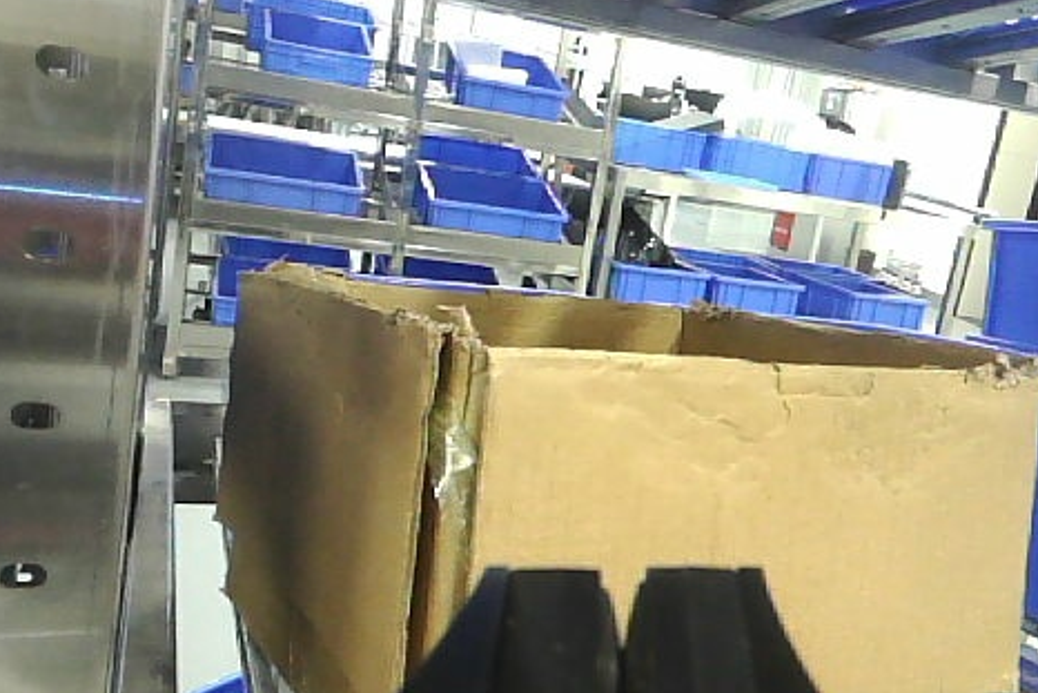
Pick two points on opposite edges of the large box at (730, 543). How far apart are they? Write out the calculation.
Real size ~ 42.5 cm
Edges: (220, 497), (1025, 570)
Size in pixels = sqrt((1025 - 220)**2 + (570 - 497)**2) = 808 px
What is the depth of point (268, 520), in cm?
54.4
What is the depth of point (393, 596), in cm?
39.8
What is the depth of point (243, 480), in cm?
58.8
